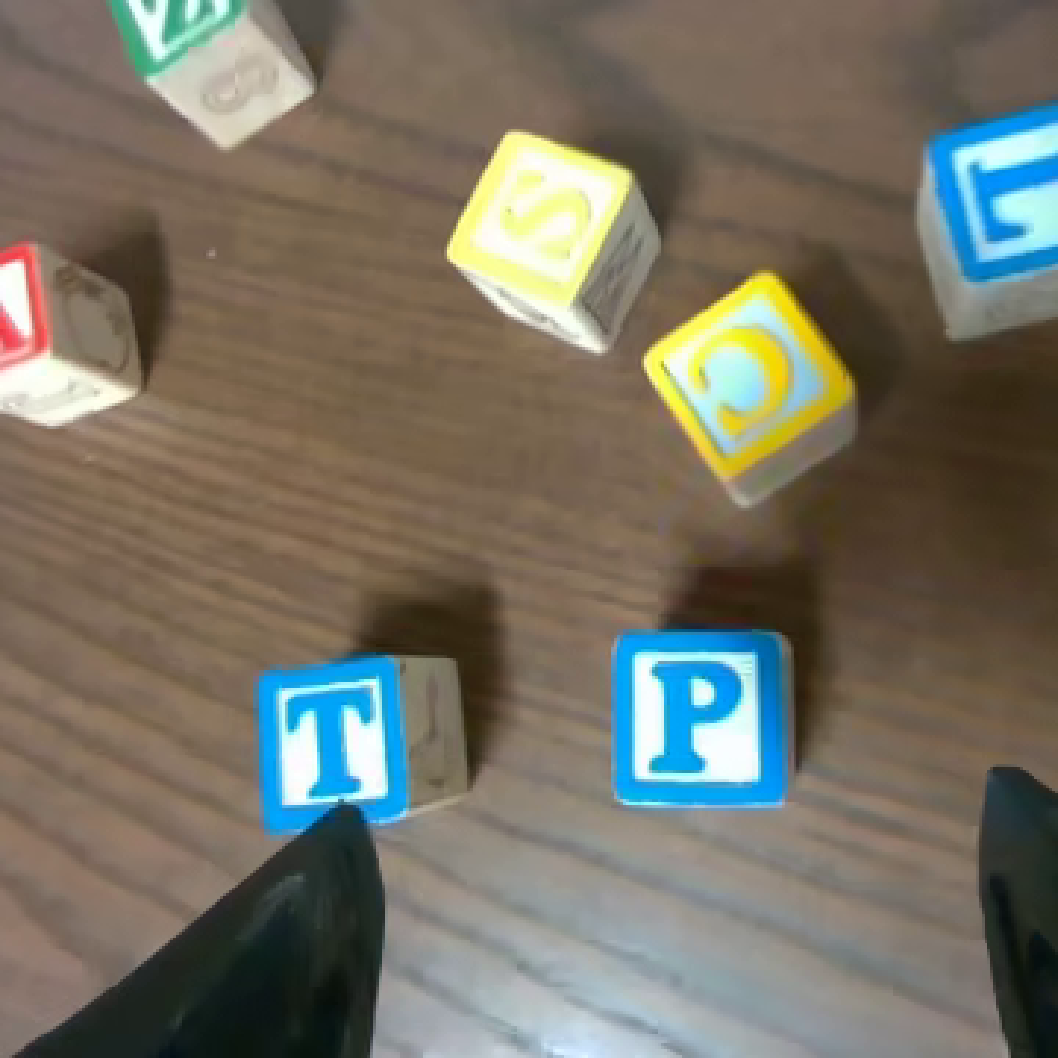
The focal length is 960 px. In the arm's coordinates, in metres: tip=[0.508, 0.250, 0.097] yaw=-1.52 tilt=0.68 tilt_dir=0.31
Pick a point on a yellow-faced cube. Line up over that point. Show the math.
Yellow-faced cube: at (747, 368)
Where the gripper would land: (732, 818)
Gap right in the picture ≈ 0.004 m
Gap up in the picture ≈ 0.079 m
Picture right, in the arm's axes = (cos(yaw), sin(yaw)) = (cos(-1.52), sin(-1.52)) = (0.051, -0.999)
Picture up, in the arm's axes = (-sin(yaw), cos(yaw)) = (0.999, 0.051)
Move = gap right * picture right + gap up * picture up = 0.004 * (0.051, -0.999) + 0.079 * (0.999, 0.051) = (0.079, 0.000) m
Goal = tip + move = (0.508, 0.250) + (0.079, 0.000) = (0.587, 0.250) m
Length of the move = sqrt(0.079^2 + 0.000^2) = 0.079 m
Already lined up (within 0.02 m)? 0.079 >= 0.02, so no
